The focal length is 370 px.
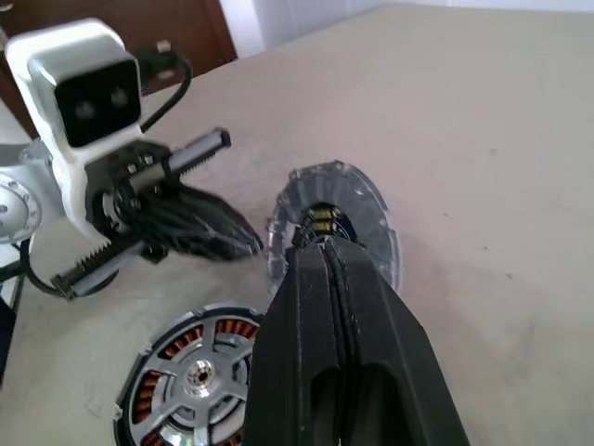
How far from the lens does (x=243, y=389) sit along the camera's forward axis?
177 millimetres

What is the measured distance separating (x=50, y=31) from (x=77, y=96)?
3.1 centimetres

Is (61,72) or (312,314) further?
(61,72)

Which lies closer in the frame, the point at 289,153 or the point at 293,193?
the point at 293,193

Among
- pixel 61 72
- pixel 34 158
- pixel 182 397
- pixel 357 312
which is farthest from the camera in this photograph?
pixel 34 158

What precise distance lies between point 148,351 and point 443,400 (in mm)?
185

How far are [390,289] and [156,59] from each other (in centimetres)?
18.4

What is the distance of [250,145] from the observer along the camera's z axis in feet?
1.494

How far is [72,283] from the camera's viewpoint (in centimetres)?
17.9

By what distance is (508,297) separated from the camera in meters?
0.215

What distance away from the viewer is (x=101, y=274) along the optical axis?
18.7 cm

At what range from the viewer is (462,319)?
21.3 centimetres

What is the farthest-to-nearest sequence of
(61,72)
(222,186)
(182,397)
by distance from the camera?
(222,186)
(182,397)
(61,72)

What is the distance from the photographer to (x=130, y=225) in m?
0.193

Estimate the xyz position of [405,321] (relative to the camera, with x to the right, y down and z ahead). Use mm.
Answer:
(21, 18, 67)

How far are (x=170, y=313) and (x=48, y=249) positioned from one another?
0.192 m

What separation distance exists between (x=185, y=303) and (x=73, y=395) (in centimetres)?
8.9

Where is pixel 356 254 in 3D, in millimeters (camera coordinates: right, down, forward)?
(14, 7, 80)

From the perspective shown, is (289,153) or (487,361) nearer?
(487,361)

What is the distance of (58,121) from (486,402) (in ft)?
0.778

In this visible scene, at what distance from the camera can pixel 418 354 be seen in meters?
0.062

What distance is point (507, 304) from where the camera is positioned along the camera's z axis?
21.2 cm

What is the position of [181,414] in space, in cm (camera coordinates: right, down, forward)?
(-5.3, 9.3, 17.6)
